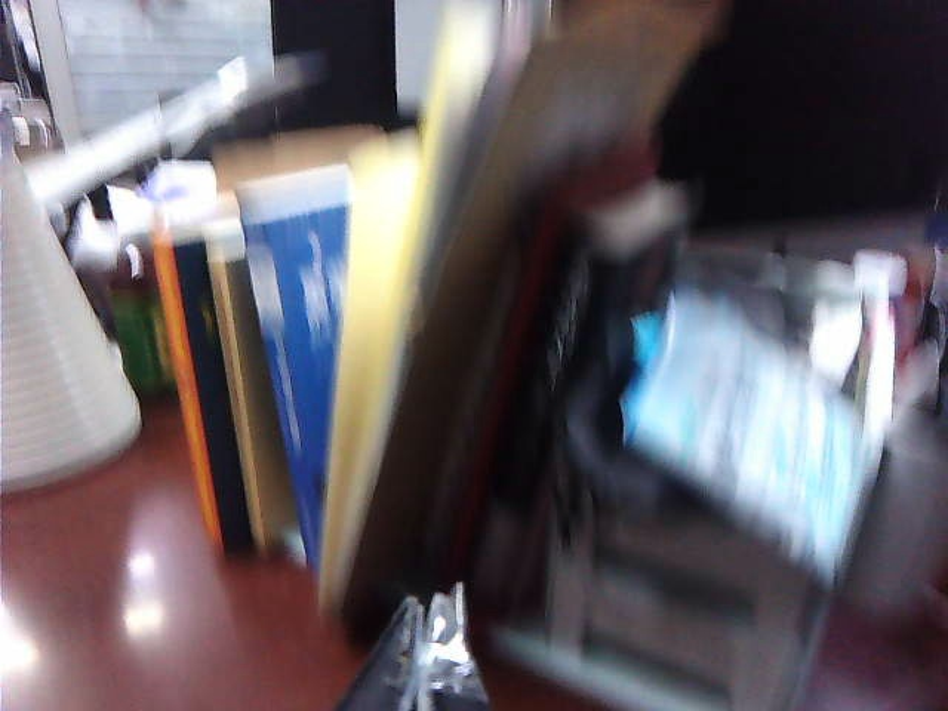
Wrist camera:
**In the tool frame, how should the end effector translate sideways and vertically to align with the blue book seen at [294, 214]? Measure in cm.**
left: 9.7, down: 4.2

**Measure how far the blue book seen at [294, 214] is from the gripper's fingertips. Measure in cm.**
29.9

